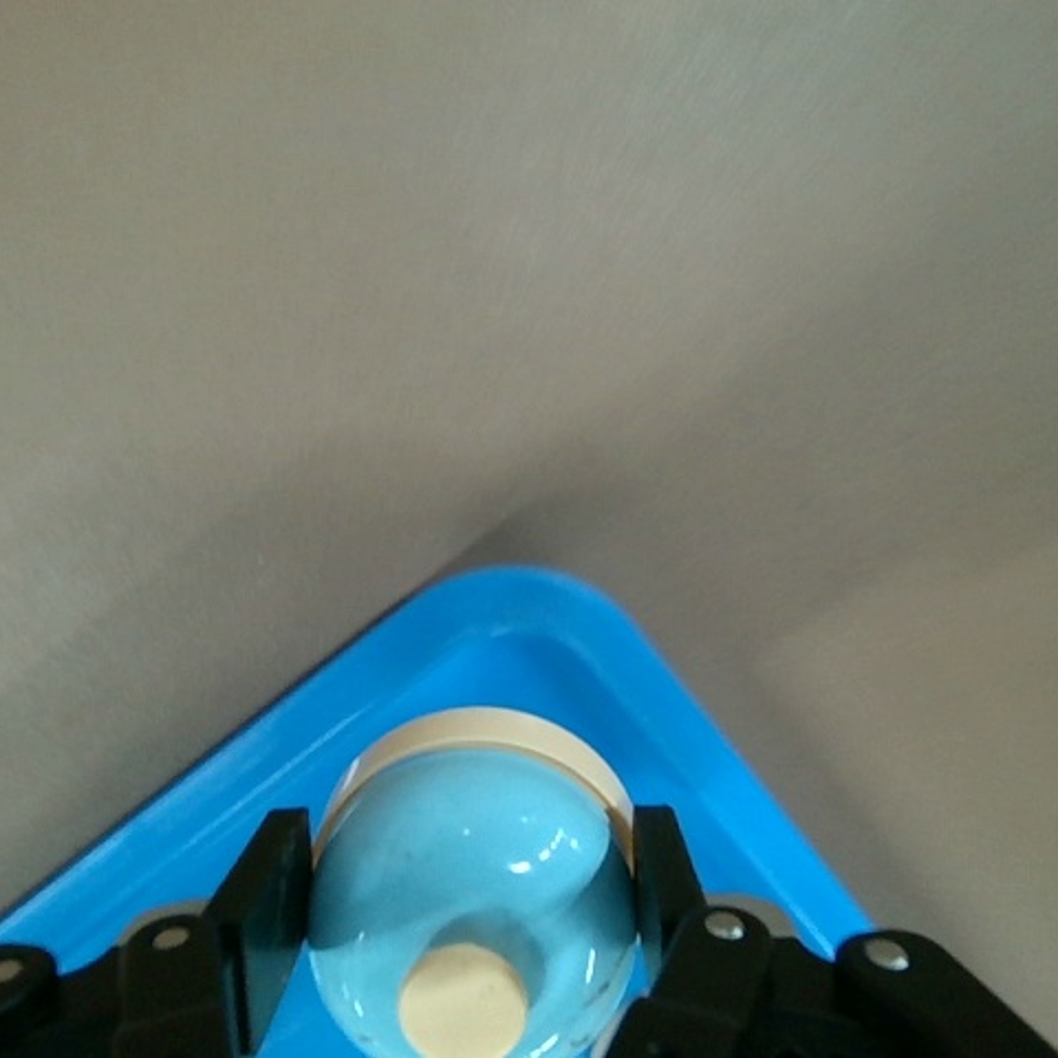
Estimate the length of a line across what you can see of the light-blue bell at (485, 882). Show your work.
True size ≈ 5.4 cm
Edge pixels: (314, 882), (631, 882)
Size in the image = 631 - 314 = 317 px
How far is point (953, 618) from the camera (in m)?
0.239
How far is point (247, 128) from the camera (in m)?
0.199
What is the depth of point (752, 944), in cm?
10.9
